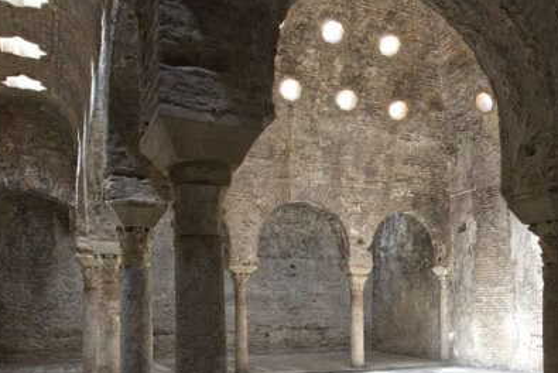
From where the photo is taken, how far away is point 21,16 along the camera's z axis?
10180mm

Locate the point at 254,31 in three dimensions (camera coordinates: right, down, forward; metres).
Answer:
(-0.13, -0.96, 4.33)

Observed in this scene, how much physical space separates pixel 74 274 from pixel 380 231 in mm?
8420

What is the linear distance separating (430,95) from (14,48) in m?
8.77

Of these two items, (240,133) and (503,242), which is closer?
(240,133)

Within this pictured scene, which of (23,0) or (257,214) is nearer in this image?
(23,0)

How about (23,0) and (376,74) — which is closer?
(23,0)

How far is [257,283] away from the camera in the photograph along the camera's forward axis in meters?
19.2

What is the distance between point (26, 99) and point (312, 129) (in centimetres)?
629

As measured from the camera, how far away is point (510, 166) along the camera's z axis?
606cm

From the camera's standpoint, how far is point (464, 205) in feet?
50.7

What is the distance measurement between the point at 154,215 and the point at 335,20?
8695 mm

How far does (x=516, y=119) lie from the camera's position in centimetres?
605

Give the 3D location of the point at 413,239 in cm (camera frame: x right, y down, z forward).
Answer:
(363, 143, 1782)

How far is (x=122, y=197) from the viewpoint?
6.94 meters

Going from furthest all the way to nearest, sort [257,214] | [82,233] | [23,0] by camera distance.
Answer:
[257,214] > [82,233] > [23,0]

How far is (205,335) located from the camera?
4.30 m

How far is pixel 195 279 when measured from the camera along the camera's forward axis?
4.33 meters

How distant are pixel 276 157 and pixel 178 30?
35.1 feet

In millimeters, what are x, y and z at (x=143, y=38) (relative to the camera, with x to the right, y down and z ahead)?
(-879, -979, 4729)

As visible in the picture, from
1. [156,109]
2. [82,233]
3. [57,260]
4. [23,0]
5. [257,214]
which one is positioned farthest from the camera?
[57,260]

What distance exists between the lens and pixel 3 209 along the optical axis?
734 inches

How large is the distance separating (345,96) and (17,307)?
994 centimetres
